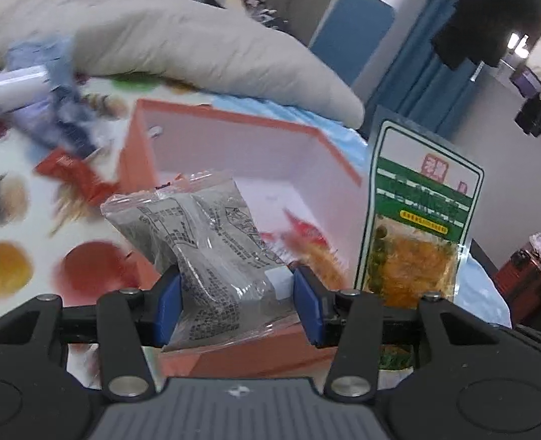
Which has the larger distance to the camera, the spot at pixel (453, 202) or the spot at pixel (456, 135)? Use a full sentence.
Between the spot at pixel (453, 202) and the spot at pixel (456, 135), the one lying at greater depth is the spot at pixel (456, 135).
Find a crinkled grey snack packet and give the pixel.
(209, 253)
